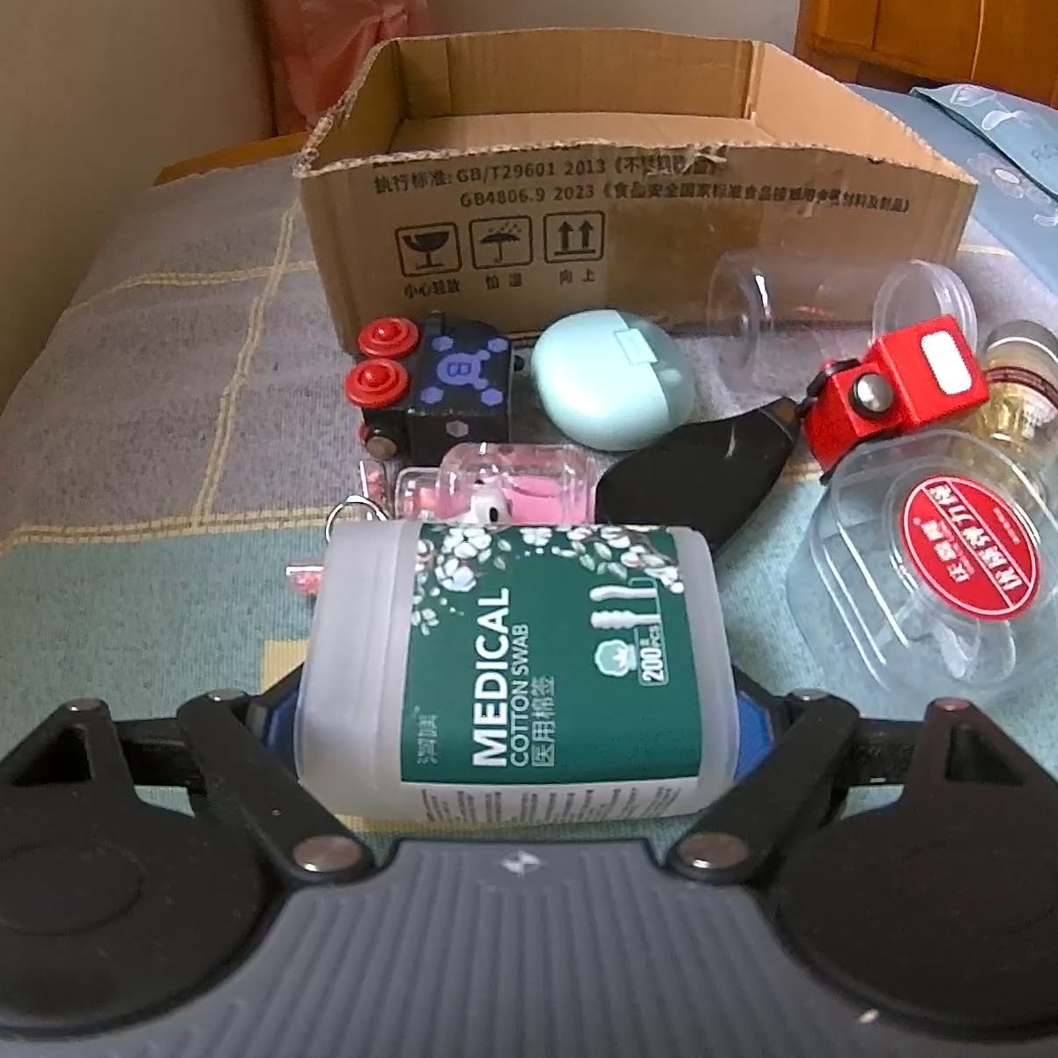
> If the red label seen at (965, 538) tows the green MEDICAL label seen at (550, 658) behind it, which way is the pair heading in the image, right or left?
right
> The red label seen at (965, 538) sits toward which compass direction, west or east, if this photo was taken with the camera level and looking north?
east
> If a flashlight at the red toy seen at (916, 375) were aimed straight at the green MEDICAL label seen at (550, 658), which way across the photo would its beam point, right or left?
left
> Scanning this photo from bottom to top, which do you reach first, the green MEDICAL label seen at (550, 658) or the red toy?
the green MEDICAL label
